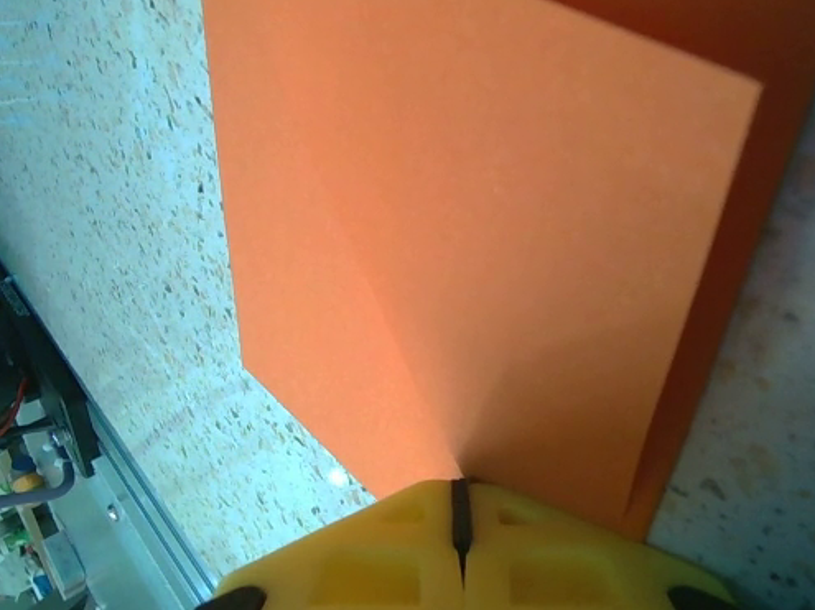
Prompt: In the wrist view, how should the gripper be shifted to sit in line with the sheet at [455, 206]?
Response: left 2 millimeters; up 47 millimeters

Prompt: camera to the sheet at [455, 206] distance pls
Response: ~73 millimeters

